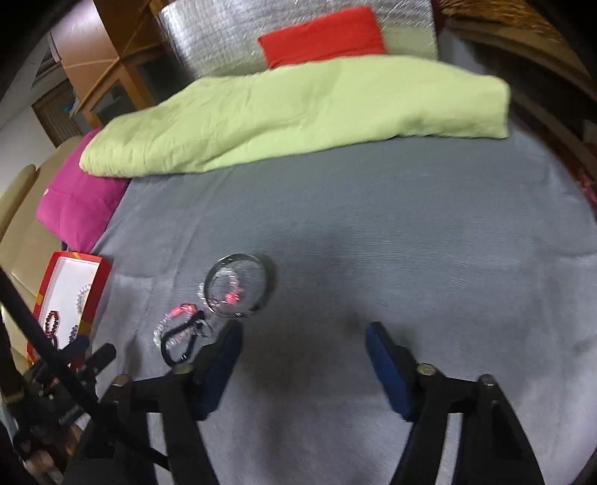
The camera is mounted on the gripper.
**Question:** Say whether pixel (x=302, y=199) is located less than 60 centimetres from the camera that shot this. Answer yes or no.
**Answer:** yes

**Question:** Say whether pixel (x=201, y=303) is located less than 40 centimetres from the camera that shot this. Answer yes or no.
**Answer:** yes

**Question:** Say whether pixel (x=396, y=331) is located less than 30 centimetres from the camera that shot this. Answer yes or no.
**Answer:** yes

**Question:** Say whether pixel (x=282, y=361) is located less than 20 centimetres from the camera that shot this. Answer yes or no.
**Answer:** yes

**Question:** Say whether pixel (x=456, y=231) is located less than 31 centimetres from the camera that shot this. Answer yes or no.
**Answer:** yes

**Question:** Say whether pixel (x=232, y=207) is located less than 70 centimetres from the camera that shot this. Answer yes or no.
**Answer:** yes

